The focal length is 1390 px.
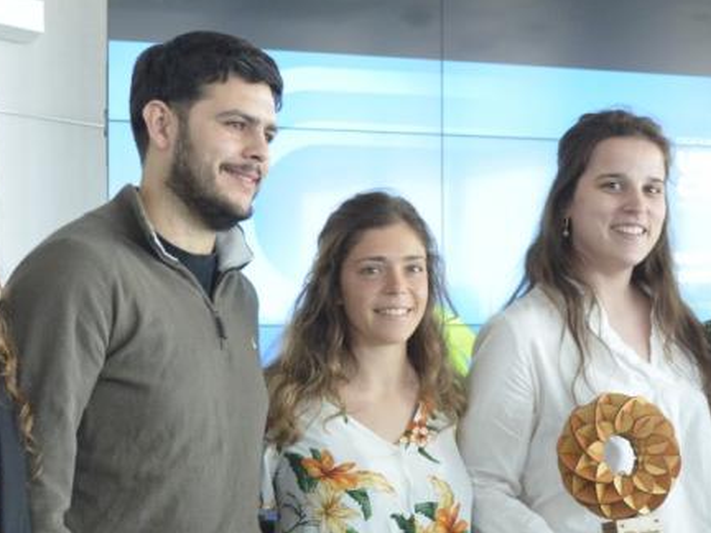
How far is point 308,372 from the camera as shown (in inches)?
85.9

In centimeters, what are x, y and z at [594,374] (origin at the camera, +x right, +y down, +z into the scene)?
(37, 17, 217)

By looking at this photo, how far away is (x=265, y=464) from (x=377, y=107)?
17.4 feet

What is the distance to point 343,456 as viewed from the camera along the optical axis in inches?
81.2

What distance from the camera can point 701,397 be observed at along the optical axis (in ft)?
7.36

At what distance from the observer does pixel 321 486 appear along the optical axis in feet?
6.71

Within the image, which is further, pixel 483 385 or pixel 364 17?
pixel 364 17

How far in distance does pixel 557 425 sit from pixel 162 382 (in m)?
0.66

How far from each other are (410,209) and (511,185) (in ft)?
16.9

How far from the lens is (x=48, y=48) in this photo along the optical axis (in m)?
7.32

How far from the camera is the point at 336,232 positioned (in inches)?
91.7

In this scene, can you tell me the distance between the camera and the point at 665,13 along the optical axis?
25.8ft

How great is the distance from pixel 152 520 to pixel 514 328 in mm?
691

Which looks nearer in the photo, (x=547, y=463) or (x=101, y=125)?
(x=547, y=463)

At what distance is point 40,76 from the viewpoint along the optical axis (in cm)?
727

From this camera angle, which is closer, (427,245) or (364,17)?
(427,245)

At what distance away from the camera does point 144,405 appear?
1.82 metres

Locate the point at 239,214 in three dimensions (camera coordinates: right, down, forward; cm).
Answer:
(-17, -7, 201)

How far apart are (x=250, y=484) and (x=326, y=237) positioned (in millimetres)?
553

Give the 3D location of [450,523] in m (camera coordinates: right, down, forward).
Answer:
(0.14, 0.39, 2.08)

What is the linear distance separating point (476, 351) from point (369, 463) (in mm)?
320
